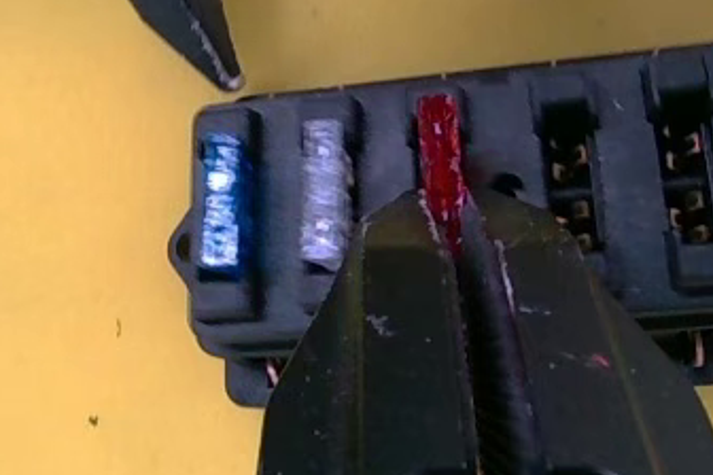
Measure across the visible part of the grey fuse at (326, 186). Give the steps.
Real span ≈ 2.1 cm
Edges: (326, 119), (326, 268)
Apparent span = 268 - 119 = 149 px
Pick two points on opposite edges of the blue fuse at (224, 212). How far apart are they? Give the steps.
Real span ≈ 2.0 cm
Edges: (222, 274), (227, 134)
Apparent span = √((227 - 222)² + (274 - 134)²) = 140 px
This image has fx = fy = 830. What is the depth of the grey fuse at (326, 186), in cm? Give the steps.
Depth = focal length × real span / apparent span = 830 × 2.1 / 149 = 11.7 cm
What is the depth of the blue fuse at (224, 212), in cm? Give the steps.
Depth = focal length × real span / apparent span = 830 × 2.0 / 140 = 11.9 cm
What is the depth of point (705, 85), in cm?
11.4
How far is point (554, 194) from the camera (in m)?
0.116
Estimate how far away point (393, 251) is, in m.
0.079
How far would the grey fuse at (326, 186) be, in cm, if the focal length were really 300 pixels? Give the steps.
Depth = focal length × real span / apparent span = 300 × 2.1 / 149 = 4.2 cm
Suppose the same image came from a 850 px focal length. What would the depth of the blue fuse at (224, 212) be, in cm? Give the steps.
Depth = focal length × real span / apparent span = 850 × 2.0 / 140 = 12.1 cm
